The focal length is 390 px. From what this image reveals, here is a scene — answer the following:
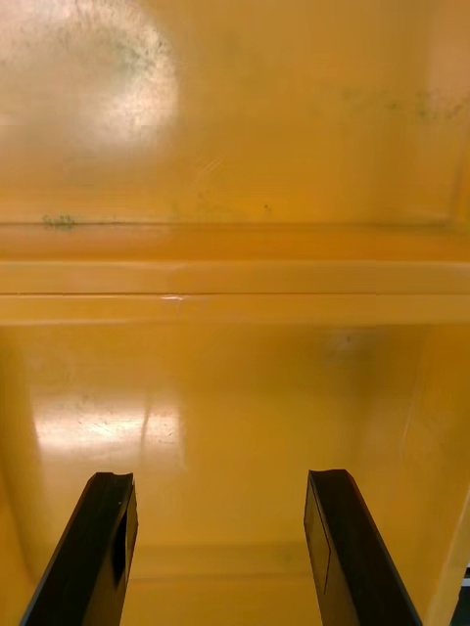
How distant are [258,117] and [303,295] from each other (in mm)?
101

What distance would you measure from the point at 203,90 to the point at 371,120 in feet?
0.298

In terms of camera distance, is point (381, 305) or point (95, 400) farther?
point (95, 400)

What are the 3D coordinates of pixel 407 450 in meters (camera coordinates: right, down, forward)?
(0.136, 0.110, 0.285)

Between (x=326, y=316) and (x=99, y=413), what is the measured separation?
0.588 ft

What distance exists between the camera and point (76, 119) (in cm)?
20.1

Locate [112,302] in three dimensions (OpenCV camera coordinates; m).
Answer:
(-0.051, 0.000, 0.172)

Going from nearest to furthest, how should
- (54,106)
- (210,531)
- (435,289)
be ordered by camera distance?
1. (435,289)
2. (54,106)
3. (210,531)

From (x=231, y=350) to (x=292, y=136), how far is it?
0.134 m

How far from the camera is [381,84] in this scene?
198mm

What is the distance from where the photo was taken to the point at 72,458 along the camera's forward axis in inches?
11.18

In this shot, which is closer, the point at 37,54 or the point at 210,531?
the point at 37,54

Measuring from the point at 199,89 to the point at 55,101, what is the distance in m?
0.075

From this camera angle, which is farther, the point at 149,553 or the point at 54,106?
the point at 149,553

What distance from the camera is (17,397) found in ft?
0.863

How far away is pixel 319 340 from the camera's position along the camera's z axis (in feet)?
0.831

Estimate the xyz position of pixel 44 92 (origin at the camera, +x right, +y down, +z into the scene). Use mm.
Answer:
(-93, -109, 196)

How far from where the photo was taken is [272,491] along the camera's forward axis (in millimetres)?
301

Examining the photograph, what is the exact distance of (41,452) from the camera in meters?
0.281

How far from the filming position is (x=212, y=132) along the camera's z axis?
205 mm

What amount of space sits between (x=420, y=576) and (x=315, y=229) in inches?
10.03

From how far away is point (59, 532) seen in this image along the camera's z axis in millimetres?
314

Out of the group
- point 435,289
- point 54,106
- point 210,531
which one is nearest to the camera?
point 435,289
